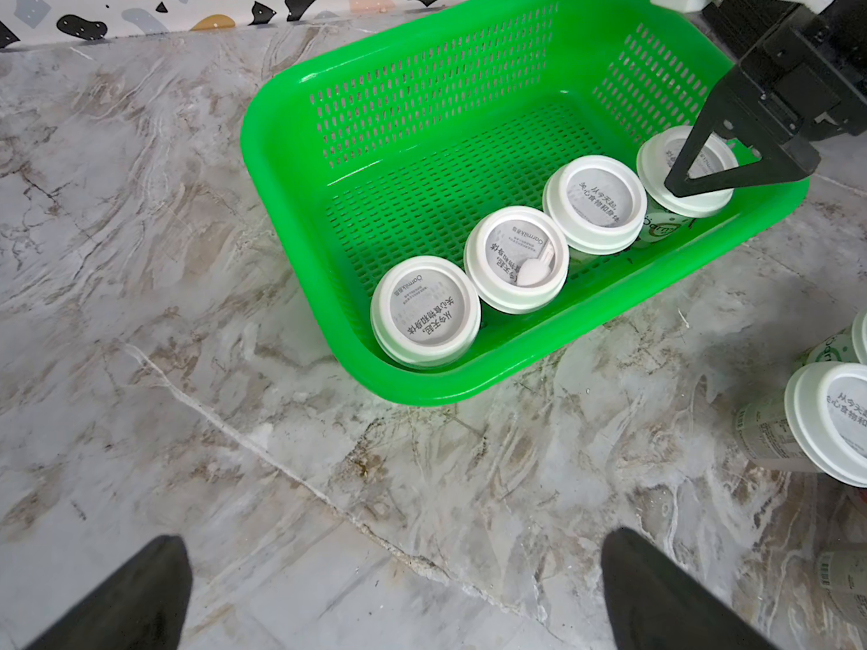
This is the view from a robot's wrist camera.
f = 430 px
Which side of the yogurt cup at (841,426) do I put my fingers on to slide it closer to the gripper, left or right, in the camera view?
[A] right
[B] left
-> A
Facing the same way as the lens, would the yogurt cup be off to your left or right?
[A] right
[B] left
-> A
